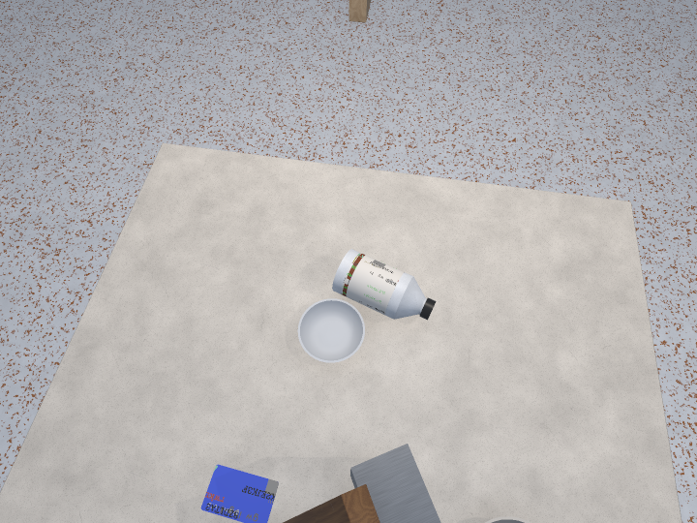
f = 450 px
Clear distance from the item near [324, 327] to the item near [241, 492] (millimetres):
160
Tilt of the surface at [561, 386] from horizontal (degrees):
0
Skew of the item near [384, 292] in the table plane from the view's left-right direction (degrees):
27
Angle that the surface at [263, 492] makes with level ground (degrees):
0
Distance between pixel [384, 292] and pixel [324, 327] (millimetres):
110
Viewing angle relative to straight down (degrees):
28
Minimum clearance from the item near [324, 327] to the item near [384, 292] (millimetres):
6
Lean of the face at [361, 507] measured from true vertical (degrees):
62
